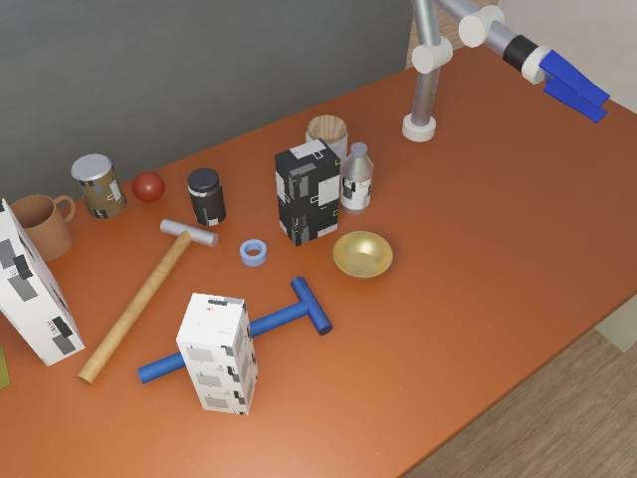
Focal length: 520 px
How far does the mug at 49,232 lie from the point of view of this shot (inches)? 36.2 in
What's the depth to the hammer at 145,294 (inches)? 34.7 in
For this photo, is the spot at pixel 584,440 or the bowl at 362,255 closer to the camera? the bowl at 362,255
How much larger is the depth of the spot at pixel 17,203 than that of the spot at pixel 182,366 (inches)? 5.0 in
The box at 219,353 is how far from the camera (inches)? 24.8 in
